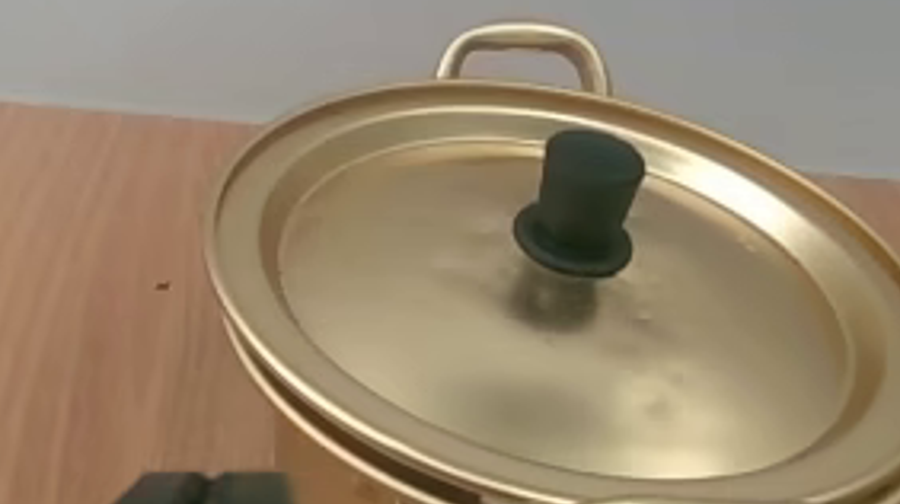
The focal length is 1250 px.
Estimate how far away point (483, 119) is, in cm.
34.6
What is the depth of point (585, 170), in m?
0.273
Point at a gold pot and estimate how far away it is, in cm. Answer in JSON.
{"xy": [598, 378], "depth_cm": 25.5}
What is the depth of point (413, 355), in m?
0.258
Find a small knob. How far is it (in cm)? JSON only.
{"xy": [569, 231], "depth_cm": 27.9}
